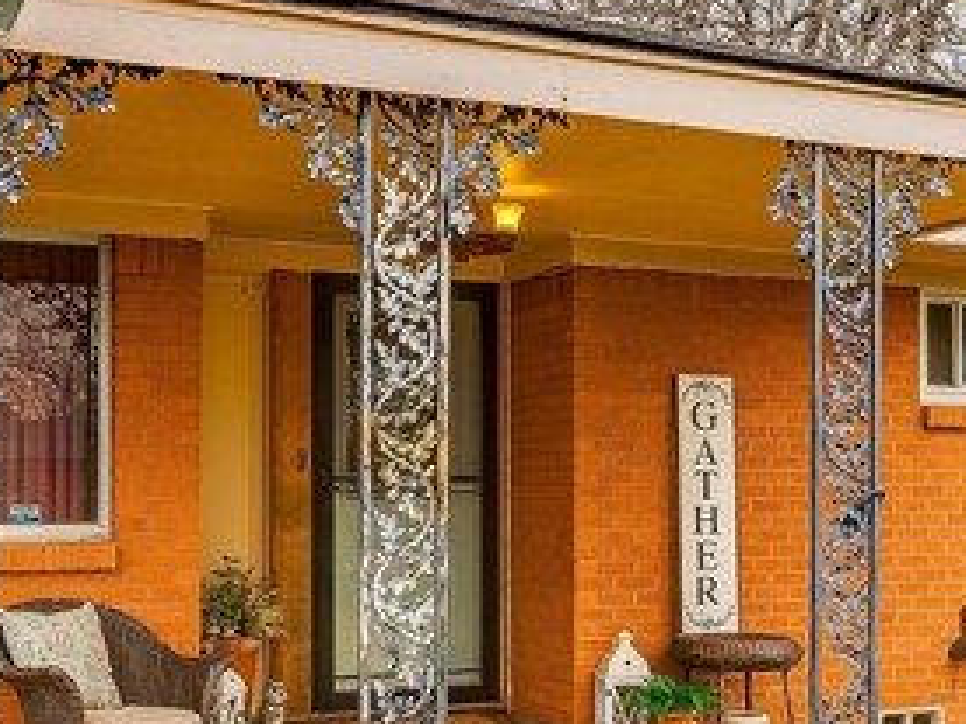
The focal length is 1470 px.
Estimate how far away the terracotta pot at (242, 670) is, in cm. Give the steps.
Edges: (246, 634), (244, 716)
Actual size: about 39.7 cm
Size in pixels = sqrt((246 - 244)^2 + (716 - 634)^2) = 82 px
Depth = focal length * actual size / size in pixels = 1470 * 39.7 / 82 = 711.7 cm
